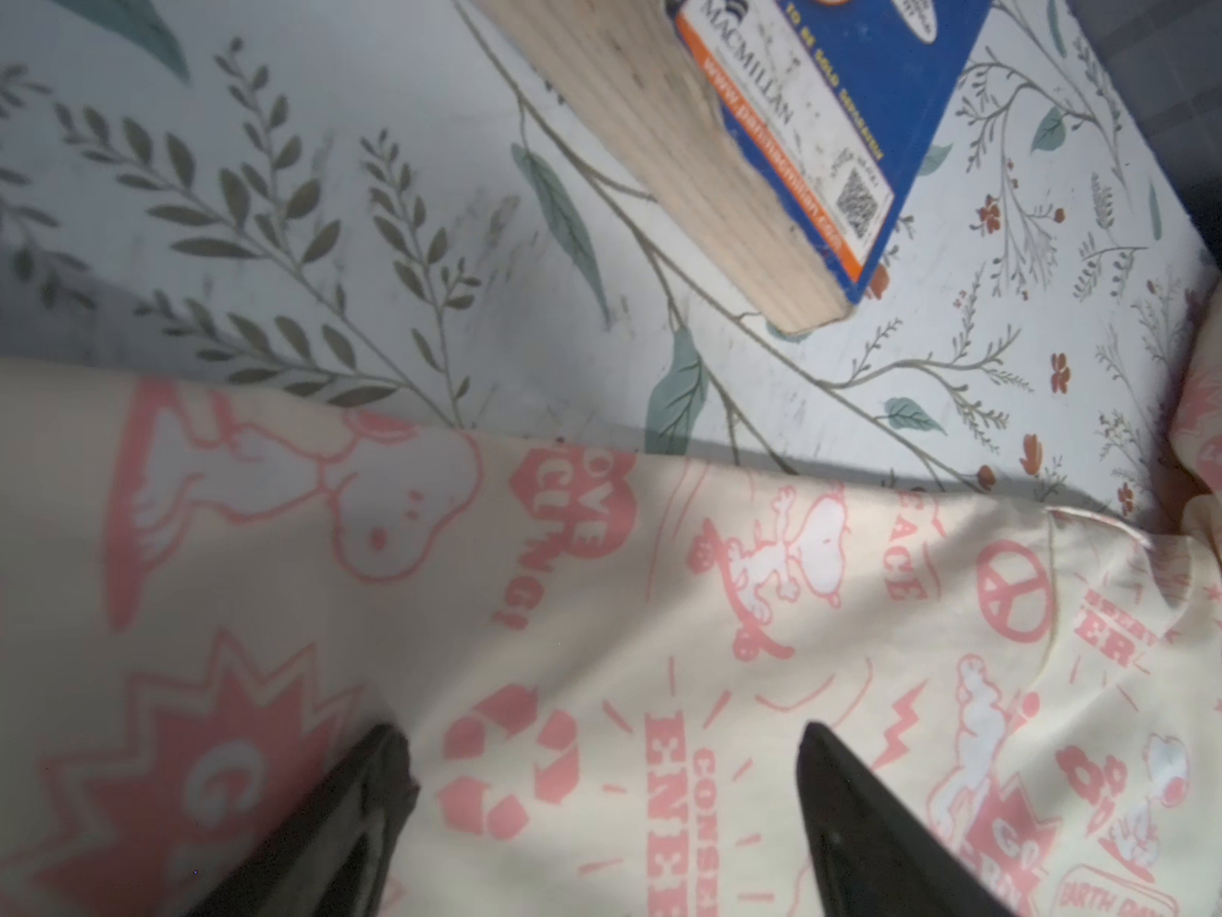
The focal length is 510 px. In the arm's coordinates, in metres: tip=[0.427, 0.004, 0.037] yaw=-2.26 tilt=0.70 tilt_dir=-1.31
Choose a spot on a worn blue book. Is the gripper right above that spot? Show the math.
Worn blue book: at (832, 78)
Going straight down, the gripper lands at: (563, 716)
Error right in the picture ~ 0.056 m
Error up in the picture ~ 0.135 m
Picture right, in the arm's axes = (cos(yaw), sin(yaw)) = (cos(-2.26), sin(-2.26)) = (-0.636, -0.772)
Picture up, in the arm's axes = (-sin(yaw), cos(yaw)) = (0.772, -0.636)
Move = error right * picture right + error up * picture up = 0.056 * (-0.636, -0.772) + 0.135 * (0.772, -0.636) = (0.069, -0.129) m
Target = tip + move = (0.427, 0.004) + (0.069, -0.129) = (0.496, -0.125) m
Distance to move = sqrt(0.069**2 + (-0.129)**2) = 0.146 m
Lined up (within 0.02 m)? 0.146 >= 0.02, so no
